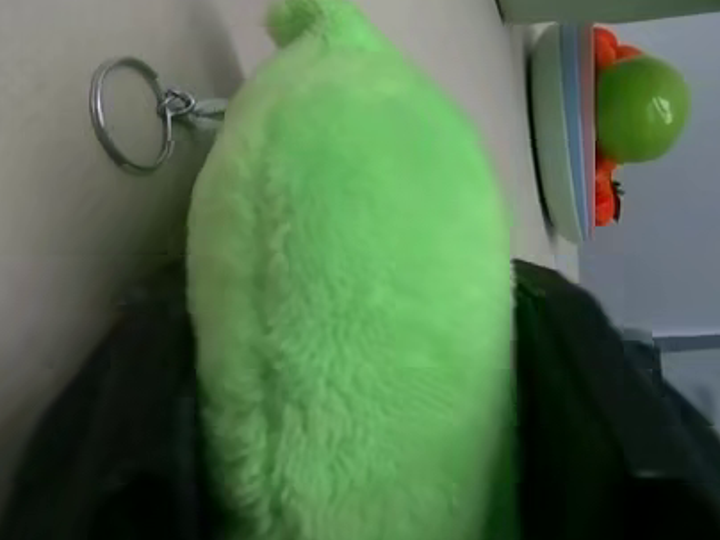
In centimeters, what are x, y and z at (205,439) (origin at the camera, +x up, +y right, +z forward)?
(-1.7, -1.5, 6.9)

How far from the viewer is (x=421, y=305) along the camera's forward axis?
0.071 m

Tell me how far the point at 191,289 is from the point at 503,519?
0.040m

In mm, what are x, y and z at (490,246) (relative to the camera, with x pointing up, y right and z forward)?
(3, 14, 78)

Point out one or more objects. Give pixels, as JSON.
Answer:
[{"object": "key ring", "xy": [136, 114]}]

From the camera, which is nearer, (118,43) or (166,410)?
(166,410)

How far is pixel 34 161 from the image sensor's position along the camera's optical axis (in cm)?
7.5

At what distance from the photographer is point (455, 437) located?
72 mm

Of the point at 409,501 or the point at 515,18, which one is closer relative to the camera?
the point at 409,501

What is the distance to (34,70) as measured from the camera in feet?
0.250

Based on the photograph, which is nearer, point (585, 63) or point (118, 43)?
point (118, 43)

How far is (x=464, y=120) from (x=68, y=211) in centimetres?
4.8

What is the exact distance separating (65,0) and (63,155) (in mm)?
20

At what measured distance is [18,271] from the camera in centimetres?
7.2

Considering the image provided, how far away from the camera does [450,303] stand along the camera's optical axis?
0.072m

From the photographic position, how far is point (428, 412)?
70mm

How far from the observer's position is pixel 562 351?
0.247ft

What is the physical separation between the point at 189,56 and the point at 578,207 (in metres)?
0.444
